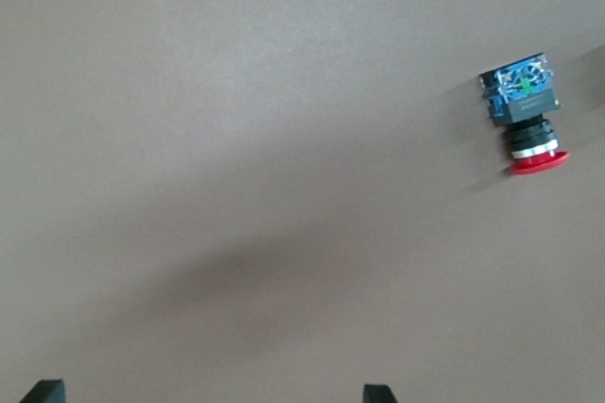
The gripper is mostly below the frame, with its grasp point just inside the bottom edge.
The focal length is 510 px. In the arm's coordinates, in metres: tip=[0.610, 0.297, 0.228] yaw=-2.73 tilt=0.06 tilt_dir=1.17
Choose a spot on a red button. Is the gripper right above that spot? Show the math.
Red button: pixel (527, 111)
Where the gripper would land: (247, 243)
Offset right in the image ≈ 0.192 m
Offset up in the image ≈ 0.097 m
Image right, in the arm's axes = (cos(yaw), sin(yaw)) = (cos(-2.73), sin(-2.73)) = (-0.916, -0.400)
Image up, in the arm's axes = (-sin(yaw), cos(yaw)) = (0.400, -0.916)
Move = offset right · image right + offset up · image up = 0.192 · (-0.916, -0.400) + 0.097 · (0.400, -0.916) = (-0.137, -0.166) m
Goal = tip + move = (0.610, 0.297) + (-0.137, -0.166) = (0.473, 0.131) m
Distance to move = √((-0.137)² + (-0.166)²) = 0.215 m
Lined up (within 0.02 m)? 0.215 ≥ 0.02, so no
